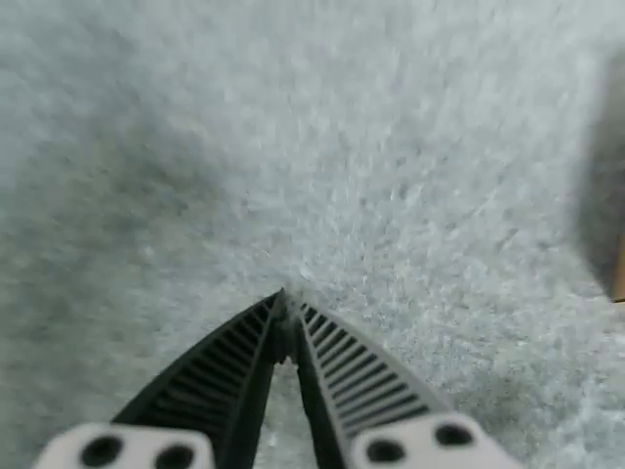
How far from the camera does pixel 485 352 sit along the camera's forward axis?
0.238m

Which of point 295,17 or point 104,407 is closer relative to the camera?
point 104,407

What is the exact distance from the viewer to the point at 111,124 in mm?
270

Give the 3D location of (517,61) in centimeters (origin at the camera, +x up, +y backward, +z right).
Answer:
(11.4, -29.2, 13.4)

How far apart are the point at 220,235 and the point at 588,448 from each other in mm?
225

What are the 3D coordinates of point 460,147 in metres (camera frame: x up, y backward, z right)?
(0.054, -0.273, 0.091)

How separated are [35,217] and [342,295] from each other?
180 millimetres

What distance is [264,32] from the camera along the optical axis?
29.1 centimetres

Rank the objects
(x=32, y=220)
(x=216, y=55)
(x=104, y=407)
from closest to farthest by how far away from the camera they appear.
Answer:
(x=104, y=407) → (x=32, y=220) → (x=216, y=55)

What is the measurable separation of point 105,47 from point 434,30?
0.704 ft

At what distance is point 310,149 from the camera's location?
269 mm

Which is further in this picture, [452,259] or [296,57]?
[296,57]

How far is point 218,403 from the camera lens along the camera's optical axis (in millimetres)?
89

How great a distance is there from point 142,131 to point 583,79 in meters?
0.285

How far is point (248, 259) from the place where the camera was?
0.249 meters

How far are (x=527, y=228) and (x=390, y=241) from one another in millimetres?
82

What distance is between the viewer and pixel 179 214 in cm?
25.5

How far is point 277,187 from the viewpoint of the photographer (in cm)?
26.2

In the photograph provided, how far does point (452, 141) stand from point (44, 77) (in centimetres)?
25.8

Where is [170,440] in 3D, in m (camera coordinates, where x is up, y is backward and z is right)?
(-0.034, -0.074, -0.024)

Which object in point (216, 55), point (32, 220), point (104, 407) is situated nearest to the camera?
point (104, 407)

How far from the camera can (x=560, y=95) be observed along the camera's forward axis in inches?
11.24

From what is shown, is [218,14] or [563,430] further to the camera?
[218,14]
